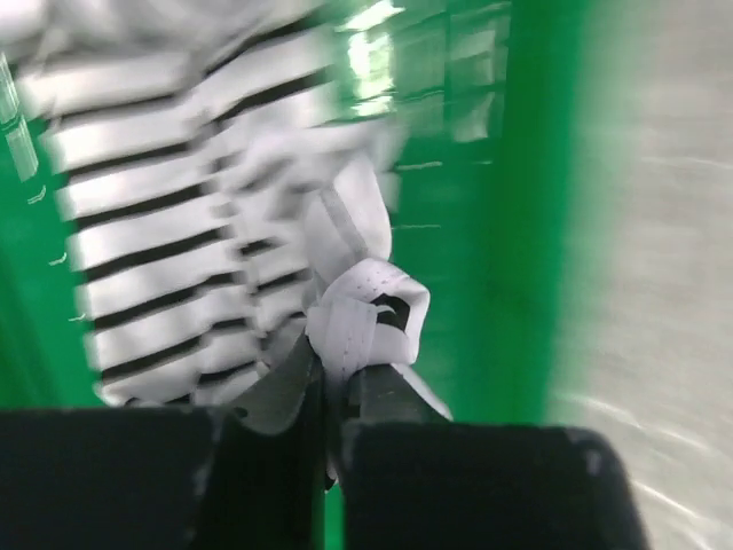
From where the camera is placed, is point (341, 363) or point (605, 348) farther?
point (605, 348)

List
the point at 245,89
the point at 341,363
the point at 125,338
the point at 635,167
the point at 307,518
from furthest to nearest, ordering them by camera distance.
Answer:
the point at 635,167 → the point at 125,338 → the point at 245,89 → the point at 341,363 → the point at 307,518

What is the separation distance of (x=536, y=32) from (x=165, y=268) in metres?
0.19

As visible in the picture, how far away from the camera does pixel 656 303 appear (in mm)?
256

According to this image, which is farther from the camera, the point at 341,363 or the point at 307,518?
the point at 341,363

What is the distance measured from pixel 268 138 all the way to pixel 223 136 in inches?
0.72

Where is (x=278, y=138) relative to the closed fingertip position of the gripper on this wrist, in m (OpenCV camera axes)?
(-0.030, -0.076, 0.039)

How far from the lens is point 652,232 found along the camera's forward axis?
238 mm

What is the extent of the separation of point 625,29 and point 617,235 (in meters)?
0.10

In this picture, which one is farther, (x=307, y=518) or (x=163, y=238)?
(x=163, y=238)

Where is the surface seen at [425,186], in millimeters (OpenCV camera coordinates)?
(28, -43, 208)

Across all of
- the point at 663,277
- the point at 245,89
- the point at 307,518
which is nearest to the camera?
the point at 307,518

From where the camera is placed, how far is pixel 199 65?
0.17 m

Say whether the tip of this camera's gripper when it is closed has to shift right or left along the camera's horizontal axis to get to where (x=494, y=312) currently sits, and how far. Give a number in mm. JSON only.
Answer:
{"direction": "right", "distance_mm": 75}

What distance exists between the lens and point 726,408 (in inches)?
11.72

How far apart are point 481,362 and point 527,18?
169 millimetres

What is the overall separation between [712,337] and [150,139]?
0.33 m

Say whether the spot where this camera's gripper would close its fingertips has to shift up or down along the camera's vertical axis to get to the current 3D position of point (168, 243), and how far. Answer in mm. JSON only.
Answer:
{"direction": "up", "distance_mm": 33}

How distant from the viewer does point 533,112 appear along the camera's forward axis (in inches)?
8.03

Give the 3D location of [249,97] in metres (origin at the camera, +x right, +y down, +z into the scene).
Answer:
(-0.047, -0.073, 0.182)

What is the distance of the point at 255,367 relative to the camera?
0.709ft

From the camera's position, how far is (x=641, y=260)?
0.24 metres

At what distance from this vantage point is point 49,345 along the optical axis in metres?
0.20

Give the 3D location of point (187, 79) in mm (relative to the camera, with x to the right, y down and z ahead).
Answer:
(-70, -78, 175)

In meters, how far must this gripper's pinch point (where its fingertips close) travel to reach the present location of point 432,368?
0.11

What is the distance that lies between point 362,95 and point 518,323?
0.14 meters

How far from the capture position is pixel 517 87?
19.9 cm
